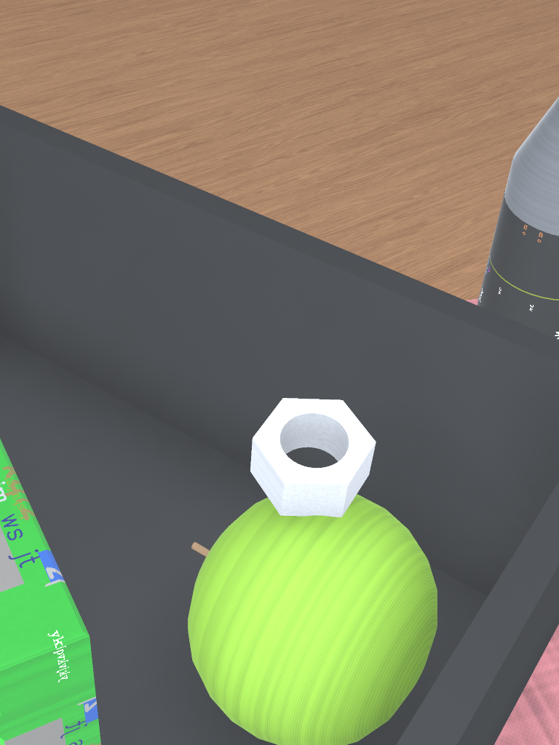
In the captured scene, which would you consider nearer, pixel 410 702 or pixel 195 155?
pixel 410 702

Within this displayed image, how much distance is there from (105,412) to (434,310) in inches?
7.04

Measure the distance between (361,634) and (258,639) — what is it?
2.9cm

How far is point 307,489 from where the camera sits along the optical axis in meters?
0.296

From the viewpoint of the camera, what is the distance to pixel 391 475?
38.0 cm

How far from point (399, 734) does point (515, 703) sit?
0.145ft

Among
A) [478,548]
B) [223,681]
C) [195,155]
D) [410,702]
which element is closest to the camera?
[223,681]

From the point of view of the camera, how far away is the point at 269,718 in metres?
0.296

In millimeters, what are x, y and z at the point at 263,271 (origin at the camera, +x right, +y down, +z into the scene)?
(-6, -36, 359)

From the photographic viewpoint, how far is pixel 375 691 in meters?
0.294

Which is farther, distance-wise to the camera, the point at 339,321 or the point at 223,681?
the point at 339,321

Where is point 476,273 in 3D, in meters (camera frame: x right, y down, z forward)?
(0.331, -0.167, 1.715)

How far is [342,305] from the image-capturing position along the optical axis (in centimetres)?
34.7

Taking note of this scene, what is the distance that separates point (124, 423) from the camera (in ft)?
1.453

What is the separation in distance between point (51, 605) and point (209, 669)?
0.148 m

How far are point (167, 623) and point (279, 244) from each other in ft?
0.466

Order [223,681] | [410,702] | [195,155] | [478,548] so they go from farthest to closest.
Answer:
[195,155]
[478,548]
[410,702]
[223,681]

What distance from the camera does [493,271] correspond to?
1.444ft

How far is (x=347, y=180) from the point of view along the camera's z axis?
1.910m

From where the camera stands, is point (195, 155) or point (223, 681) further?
point (195, 155)

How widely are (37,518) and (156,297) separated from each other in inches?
3.88

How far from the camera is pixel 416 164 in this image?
6.463 ft

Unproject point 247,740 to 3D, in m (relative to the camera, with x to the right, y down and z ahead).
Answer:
(-0.010, 0.122, 0.337)
